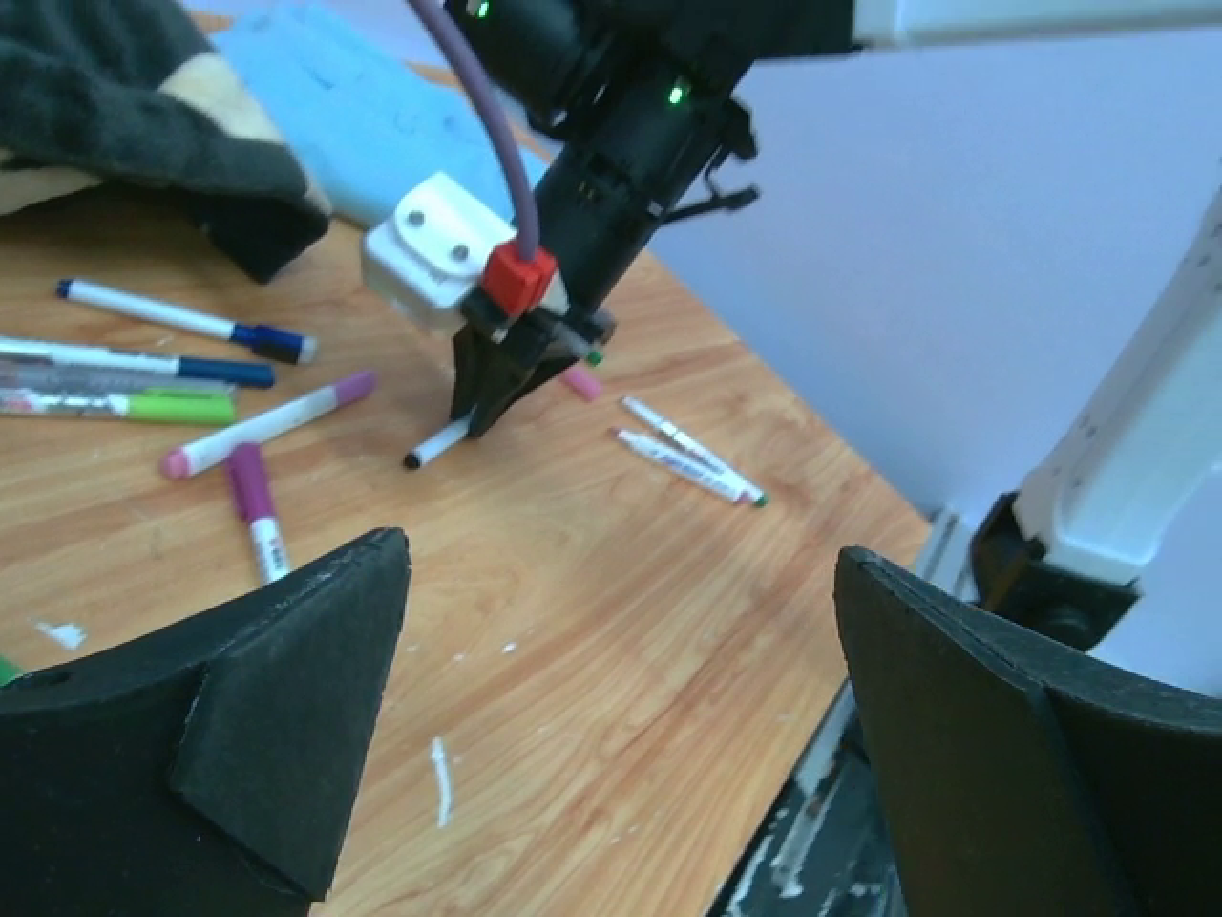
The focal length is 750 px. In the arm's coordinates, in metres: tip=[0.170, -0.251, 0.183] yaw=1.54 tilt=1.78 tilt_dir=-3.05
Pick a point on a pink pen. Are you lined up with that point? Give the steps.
Pink pen: at (249, 476)
Going straight down, the gripper lands at: (336, 889)
Error right in the picture ≈ -0.089 m
Error up in the picture ≈ 0.138 m
Picture right, in the arm's axes = (cos(yaw), sin(yaw)) = (cos(1.54), sin(1.54)) = (0.031, 1.000)
Picture up, in the arm's axes = (-sin(yaw), cos(yaw)) = (-1.000, 0.031)
Move = error right × picture right + error up × picture up = -0.089 × (0.031, 1.000) + 0.138 × (-1.000, 0.031) = (-0.141, -0.085) m
New position = tip + move = (0.170, -0.251) + (-0.141, -0.085) = (0.029, -0.336) m
Distance to move = √((-0.141)² + (-0.085)²) = 0.165 m
Lined up (within 0.02 m)? 0.165 ≥ 0.02, so no
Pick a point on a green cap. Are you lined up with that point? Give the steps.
Green cap: at (159, 405)
Going straight down, the gripper lands at: (336, 889)
Error right in the picture ≈ -0.136 m
Error up in the picture ≈ 0.155 m
Picture right, in the arm's axes = (cos(yaw), sin(yaw)) = (cos(1.54), sin(1.54)) = (0.031, 1.000)
Picture up, in the arm's axes = (-sin(yaw), cos(yaw)) = (-1.000, 0.031)
Move = error right × picture right + error up × picture up = -0.136 × (0.031, 1.000) + 0.155 × (-1.000, 0.031) = (-0.159, -0.131) m
New position = tip + move = (0.170, -0.251) + (-0.159, -0.131) = (0.011, -0.382) m
Distance to move = √((-0.159)² + (-0.131)²) = 0.206 m
Lined up (within 0.02 m)? 0.206 ≥ 0.02, so no
